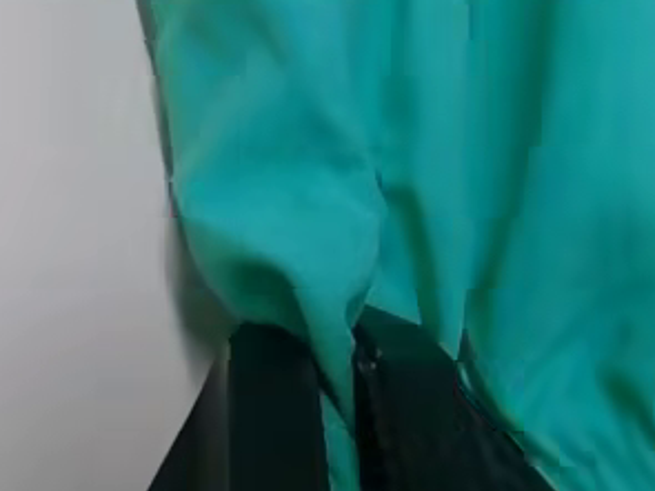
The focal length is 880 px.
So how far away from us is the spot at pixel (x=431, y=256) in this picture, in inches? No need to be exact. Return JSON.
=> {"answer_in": 4}
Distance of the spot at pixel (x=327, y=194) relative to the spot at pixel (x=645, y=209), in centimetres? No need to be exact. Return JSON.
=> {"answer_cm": 4}
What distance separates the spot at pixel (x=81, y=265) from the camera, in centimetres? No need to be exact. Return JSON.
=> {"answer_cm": 9}
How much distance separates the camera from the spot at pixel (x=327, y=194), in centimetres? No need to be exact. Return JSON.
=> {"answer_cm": 9}
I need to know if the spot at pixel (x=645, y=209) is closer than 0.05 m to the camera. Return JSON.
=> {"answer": false}
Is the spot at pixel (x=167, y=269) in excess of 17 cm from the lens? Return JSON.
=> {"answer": false}
